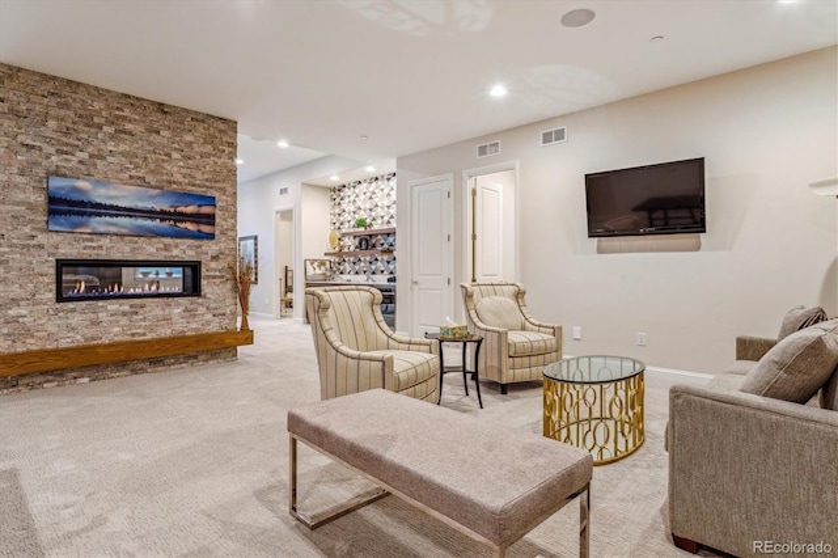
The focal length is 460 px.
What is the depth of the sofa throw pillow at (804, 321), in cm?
253.5
